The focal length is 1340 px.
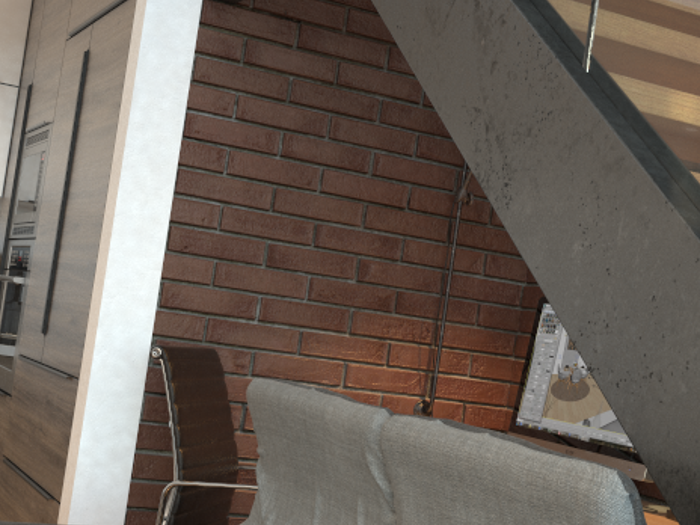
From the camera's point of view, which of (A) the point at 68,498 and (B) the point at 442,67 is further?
(A) the point at 68,498

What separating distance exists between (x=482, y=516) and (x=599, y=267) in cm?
38

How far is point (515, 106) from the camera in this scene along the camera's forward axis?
2135mm

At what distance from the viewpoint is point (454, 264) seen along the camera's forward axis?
431cm

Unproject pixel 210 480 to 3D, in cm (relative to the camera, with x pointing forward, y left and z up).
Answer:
(369, 38, -59)

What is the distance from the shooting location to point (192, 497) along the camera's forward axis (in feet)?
11.7

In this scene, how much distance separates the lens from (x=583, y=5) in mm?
2075

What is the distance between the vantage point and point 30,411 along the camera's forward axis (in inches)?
180

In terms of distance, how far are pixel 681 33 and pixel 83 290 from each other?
2636 millimetres

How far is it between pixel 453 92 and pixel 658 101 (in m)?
0.57

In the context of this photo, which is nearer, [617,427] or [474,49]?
[474,49]

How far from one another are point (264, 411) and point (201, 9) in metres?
1.79

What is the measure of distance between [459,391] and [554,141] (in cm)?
239

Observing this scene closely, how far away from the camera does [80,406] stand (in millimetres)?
3912

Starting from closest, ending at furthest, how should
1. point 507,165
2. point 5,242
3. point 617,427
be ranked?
point 507,165 → point 617,427 → point 5,242

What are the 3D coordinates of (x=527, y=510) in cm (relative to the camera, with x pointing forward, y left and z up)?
(165, -22, -31)

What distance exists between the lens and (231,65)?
4018mm

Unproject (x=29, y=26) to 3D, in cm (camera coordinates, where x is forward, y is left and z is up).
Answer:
(585, 135, 100)

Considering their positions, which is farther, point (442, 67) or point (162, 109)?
point (162, 109)

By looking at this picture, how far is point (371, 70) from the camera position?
4191 millimetres

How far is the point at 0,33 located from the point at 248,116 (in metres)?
2.17

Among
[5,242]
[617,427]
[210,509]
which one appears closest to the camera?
[617,427]

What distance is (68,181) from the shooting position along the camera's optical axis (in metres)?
4.56
